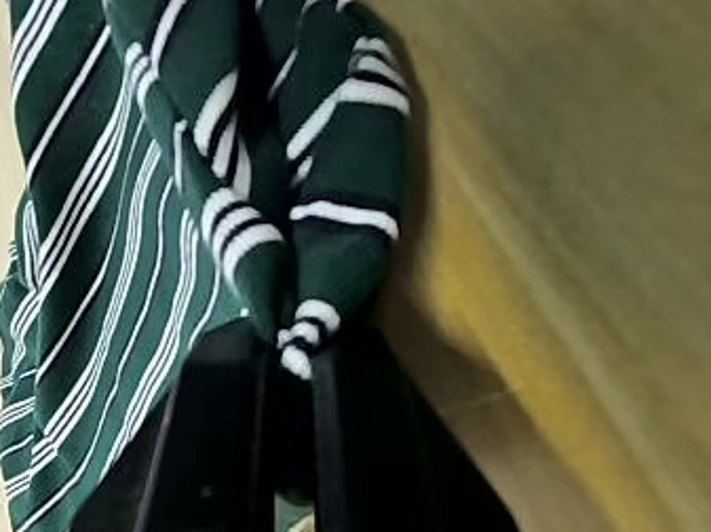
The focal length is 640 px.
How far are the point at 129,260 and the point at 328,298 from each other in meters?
0.099

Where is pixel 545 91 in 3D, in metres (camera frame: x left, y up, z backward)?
(-0.023, 0.022, -0.083)

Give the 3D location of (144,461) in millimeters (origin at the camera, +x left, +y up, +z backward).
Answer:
(21, -20, -63)

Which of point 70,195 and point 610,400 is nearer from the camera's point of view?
point 610,400

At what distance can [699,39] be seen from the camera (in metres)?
0.072

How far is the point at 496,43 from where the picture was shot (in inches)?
3.41

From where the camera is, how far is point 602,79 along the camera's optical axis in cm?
7.9

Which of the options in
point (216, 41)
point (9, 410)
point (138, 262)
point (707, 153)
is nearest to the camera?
point (707, 153)

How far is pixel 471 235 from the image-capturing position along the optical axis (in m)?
0.089

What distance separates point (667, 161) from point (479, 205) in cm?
2.2

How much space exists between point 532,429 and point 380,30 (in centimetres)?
5.9

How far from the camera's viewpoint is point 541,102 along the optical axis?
0.083m

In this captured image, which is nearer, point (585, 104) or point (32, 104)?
point (585, 104)

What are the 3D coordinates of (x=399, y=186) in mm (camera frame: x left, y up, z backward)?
(-6, 11, -88)

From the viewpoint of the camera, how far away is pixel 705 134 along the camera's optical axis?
7.2 cm

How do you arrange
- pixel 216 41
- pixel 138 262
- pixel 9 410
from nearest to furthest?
pixel 216 41 → pixel 138 262 → pixel 9 410

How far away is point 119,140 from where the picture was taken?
161 mm

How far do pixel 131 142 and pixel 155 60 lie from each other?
59 mm

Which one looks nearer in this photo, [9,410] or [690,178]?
[690,178]

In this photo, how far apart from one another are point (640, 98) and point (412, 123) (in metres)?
0.028

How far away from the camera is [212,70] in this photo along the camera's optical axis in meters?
0.098

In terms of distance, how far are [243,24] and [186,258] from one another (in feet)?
0.176

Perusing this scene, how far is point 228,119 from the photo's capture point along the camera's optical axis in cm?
9.6
